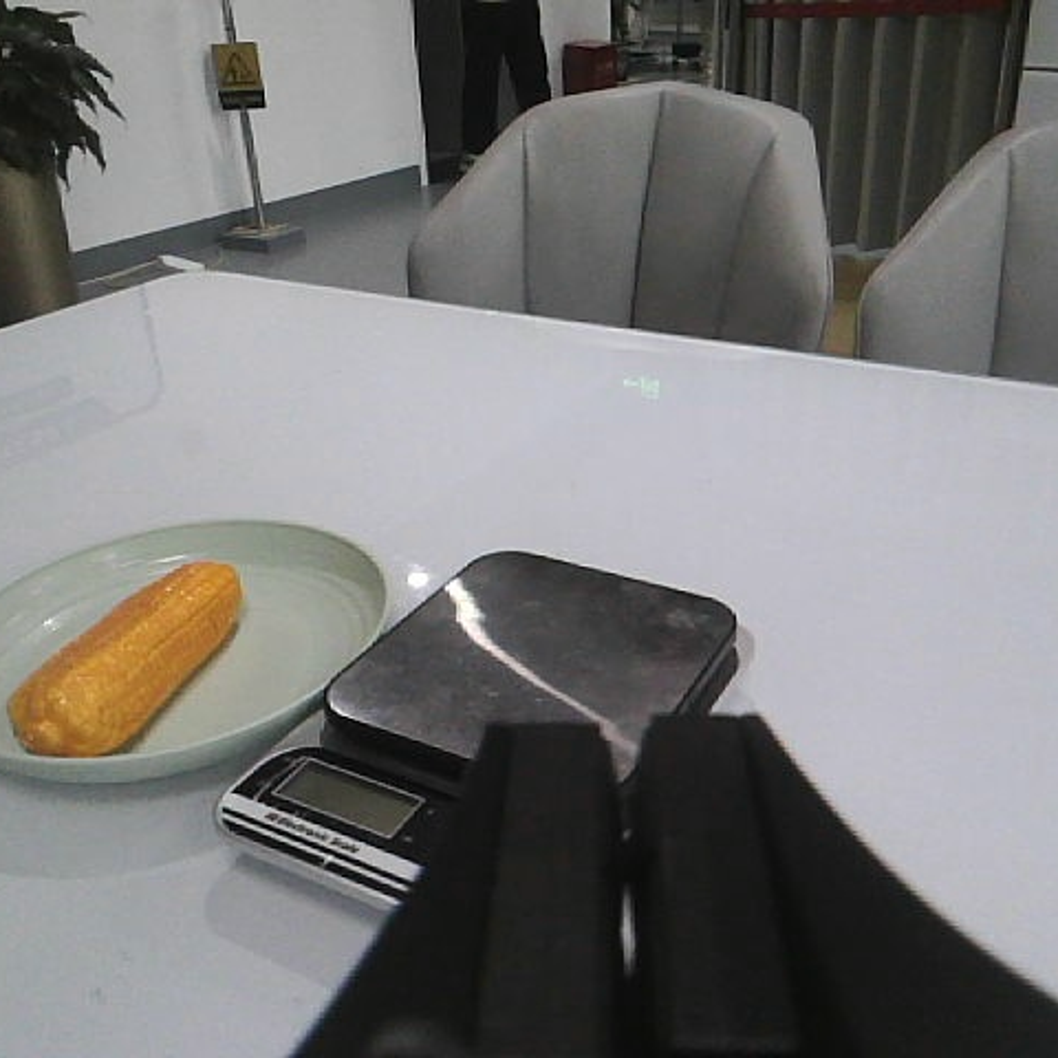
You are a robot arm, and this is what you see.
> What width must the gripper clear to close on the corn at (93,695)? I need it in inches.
about 1.8 inches
